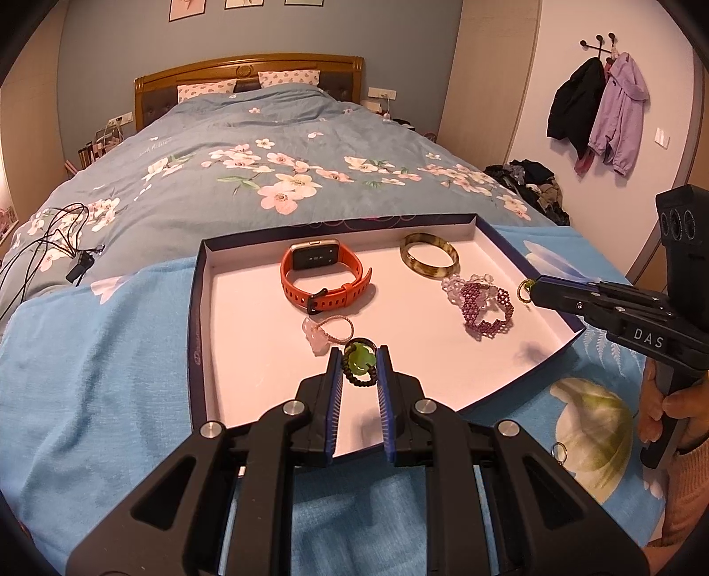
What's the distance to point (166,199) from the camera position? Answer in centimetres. It's roughly 38.4 centimetres from the lens.
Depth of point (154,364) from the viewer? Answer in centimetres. Looks like 14.6 centimetres.
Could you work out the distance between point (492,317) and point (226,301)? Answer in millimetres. Straight line: 225 millimetres.
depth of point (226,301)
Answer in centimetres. Depth: 19.7 centimetres.
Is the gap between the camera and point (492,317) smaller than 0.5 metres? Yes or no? Yes.
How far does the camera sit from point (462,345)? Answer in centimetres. That's 19.6 centimetres.
